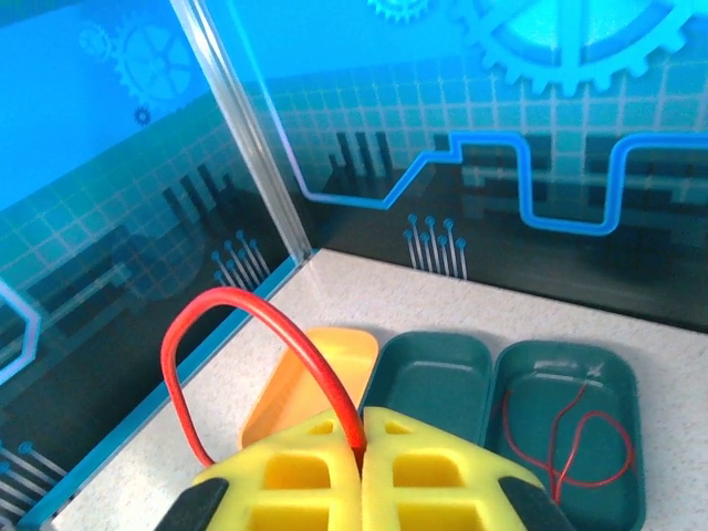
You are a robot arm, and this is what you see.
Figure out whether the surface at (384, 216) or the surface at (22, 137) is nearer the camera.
the surface at (22, 137)
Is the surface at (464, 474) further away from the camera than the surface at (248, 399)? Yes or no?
no
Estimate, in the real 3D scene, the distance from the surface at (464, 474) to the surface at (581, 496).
21.3in
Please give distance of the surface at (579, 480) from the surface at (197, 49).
35.2in
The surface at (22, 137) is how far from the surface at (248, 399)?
20.5in
